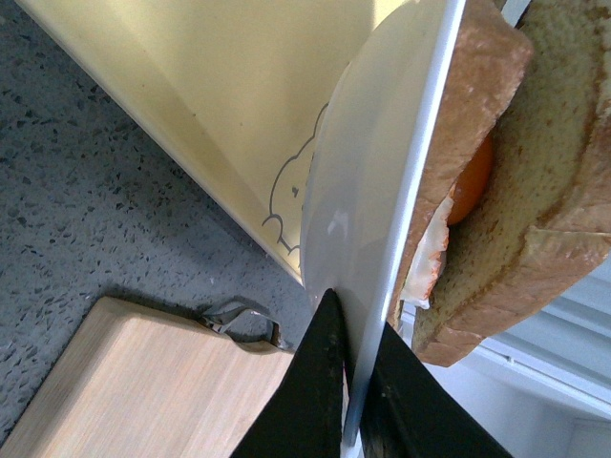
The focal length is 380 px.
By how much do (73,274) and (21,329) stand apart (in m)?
0.020

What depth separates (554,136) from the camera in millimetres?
87

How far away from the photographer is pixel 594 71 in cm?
8.0

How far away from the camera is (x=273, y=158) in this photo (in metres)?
0.184

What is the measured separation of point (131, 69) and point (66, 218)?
0.046 metres

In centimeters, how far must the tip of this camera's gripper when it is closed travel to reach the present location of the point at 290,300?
18.7

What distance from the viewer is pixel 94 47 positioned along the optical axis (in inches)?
3.61

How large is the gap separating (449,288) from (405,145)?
77 mm

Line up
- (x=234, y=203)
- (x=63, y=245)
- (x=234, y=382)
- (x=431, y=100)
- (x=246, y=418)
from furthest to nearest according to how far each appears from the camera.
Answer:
(x=246, y=418), (x=234, y=382), (x=234, y=203), (x=63, y=245), (x=431, y=100)

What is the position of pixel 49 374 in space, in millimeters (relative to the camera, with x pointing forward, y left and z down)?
(122, 83, 45)

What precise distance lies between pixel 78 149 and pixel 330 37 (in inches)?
5.48

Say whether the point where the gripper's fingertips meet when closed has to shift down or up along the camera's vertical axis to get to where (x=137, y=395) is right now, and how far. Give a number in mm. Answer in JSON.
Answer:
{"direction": "down", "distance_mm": 40}

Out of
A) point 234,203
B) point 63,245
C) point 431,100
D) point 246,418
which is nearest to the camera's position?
point 431,100

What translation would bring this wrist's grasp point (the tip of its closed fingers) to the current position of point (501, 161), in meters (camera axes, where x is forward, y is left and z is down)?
(0.007, -0.048, -0.042)

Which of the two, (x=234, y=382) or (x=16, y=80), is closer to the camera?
(x=16, y=80)

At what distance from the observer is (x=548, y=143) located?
0.292ft

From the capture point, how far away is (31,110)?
9.2cm

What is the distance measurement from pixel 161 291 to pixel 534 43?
0.150 metres

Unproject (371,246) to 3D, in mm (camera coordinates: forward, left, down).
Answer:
(73, -13, 2)

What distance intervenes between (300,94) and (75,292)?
0.129 meters

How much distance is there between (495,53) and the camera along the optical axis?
0.070 m

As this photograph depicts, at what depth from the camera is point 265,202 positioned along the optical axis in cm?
19.2

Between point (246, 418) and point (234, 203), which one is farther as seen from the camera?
point (246, 418)

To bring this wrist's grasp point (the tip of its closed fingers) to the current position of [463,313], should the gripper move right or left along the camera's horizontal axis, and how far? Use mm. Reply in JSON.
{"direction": "right", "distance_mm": 41}

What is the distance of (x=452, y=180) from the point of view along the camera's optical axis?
0.284 ft

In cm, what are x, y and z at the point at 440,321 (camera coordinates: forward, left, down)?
(13.0, -4.6, 3.0)
